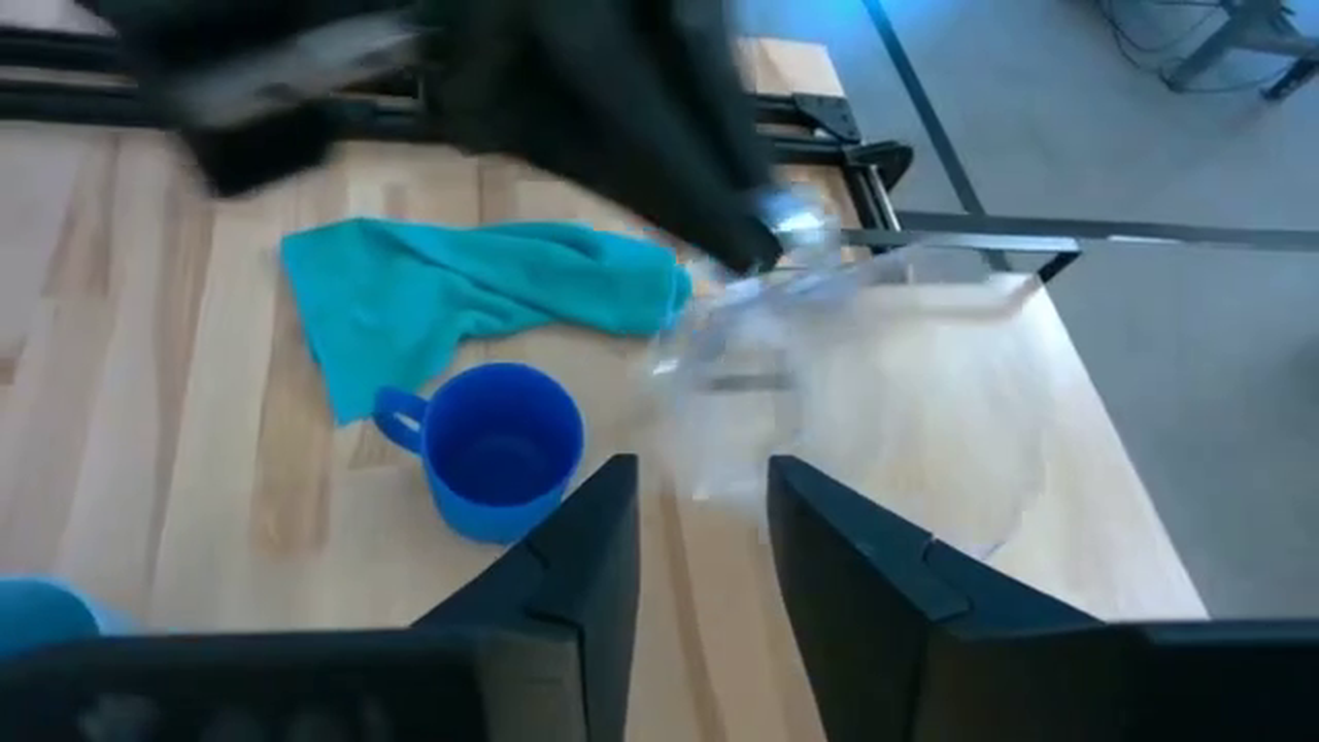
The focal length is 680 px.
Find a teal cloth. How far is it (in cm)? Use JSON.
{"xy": [404, 287], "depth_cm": 47.0}
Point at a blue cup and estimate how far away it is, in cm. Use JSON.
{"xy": [497, 433], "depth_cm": 42.5}
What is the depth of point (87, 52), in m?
0.49
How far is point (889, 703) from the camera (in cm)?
6.8
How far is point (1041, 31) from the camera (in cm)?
270.3
